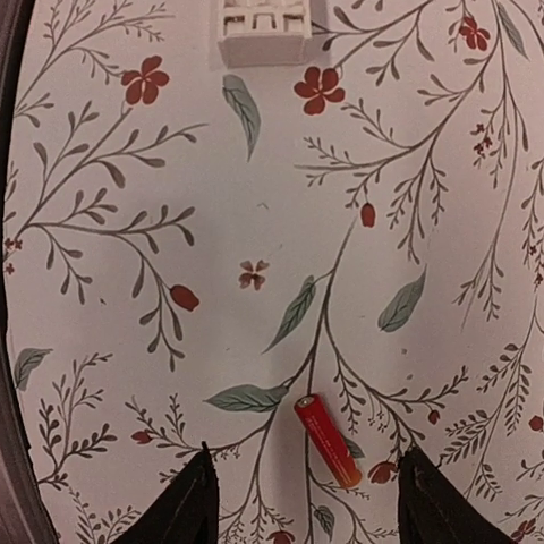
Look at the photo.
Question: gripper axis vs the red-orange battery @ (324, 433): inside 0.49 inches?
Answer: No.

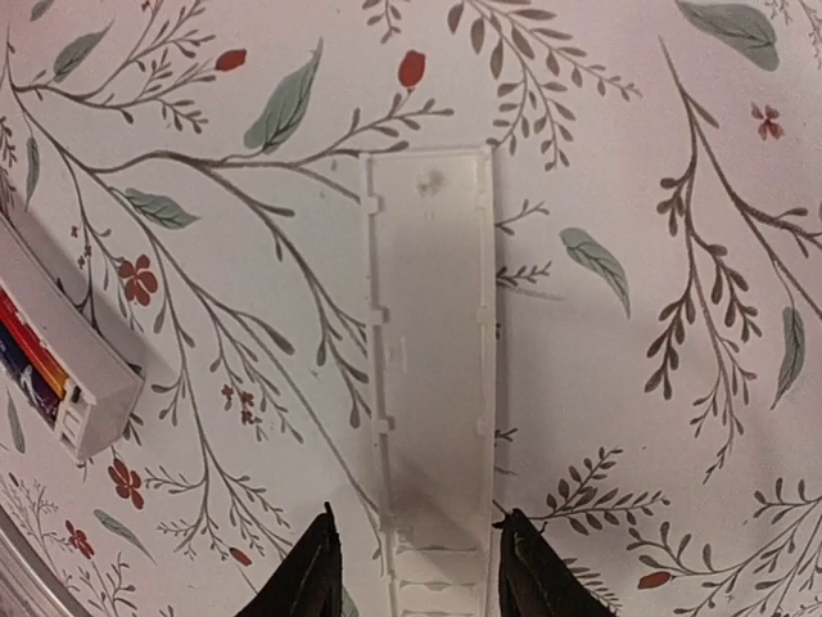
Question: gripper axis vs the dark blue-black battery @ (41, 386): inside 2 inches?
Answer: No.

